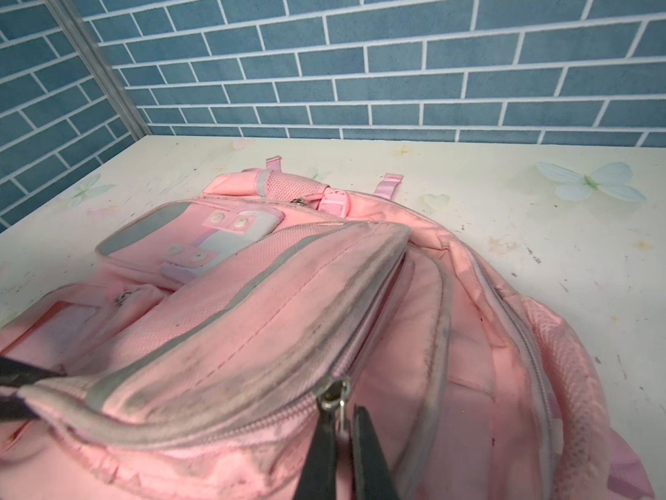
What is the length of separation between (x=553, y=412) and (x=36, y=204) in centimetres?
87.9

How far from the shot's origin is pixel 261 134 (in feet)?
2.080

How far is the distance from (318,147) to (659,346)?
1.648 feet

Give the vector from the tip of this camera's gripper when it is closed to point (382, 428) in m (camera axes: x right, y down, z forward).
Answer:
(0.024, 0.034, 0.051)

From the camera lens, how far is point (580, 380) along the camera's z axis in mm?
160

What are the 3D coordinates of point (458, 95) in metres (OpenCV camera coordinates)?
(0.200, -0.228, 0.448)

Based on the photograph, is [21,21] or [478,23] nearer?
[478,23]

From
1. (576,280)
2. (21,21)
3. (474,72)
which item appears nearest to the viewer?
(576,280)

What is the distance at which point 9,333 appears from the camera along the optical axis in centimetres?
23.6

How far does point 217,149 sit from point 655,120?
717mm

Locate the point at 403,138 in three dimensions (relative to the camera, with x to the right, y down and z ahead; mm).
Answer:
(131, -191, 526)

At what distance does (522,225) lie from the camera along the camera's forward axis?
328 millimetres

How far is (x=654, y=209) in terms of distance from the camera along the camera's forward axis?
31.2cm

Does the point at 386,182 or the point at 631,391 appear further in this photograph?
the point at 386,182

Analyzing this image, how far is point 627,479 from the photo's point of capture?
0.164 meters

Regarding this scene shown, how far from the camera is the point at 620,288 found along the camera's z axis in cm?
25.5

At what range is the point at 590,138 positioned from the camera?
1.348 feet

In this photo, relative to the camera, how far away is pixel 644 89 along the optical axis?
356 millimetres

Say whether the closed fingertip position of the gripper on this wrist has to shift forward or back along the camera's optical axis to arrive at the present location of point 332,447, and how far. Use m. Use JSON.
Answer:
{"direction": "back", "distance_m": 0.020}

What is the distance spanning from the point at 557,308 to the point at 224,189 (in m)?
0.408

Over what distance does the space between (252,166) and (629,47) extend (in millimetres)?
550

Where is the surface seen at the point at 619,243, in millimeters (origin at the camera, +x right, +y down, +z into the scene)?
(300, -7, 288)

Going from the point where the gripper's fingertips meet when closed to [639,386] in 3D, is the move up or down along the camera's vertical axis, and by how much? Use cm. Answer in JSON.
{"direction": "down", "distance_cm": 4.1}

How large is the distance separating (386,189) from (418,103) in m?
0.175

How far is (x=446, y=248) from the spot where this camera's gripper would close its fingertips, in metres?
0.207

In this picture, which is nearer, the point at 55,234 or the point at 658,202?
the point at 658,202

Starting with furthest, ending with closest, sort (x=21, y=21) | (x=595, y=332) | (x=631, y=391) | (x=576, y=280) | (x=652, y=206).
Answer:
(x=21, y=21) → (x=652, y=206) → (x=576, y=280) → (x=595, y=332) → (x=631, y=391)
